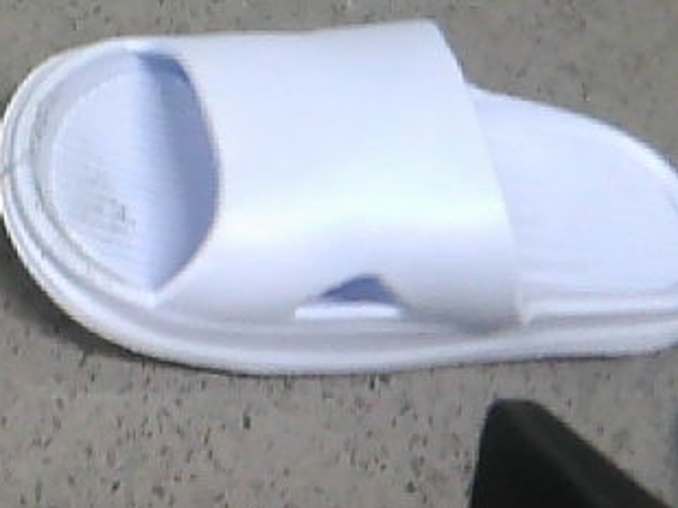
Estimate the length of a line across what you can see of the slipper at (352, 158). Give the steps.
Physical span ≈ 9.6 cm
Opposite edges: (345, 28), (364, 369)
Span in pixels = √((364 − 345)² + (369 − 28)²) = 342 px
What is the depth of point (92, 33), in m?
0.332
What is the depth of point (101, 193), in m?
0.275
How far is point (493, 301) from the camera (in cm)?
28.0
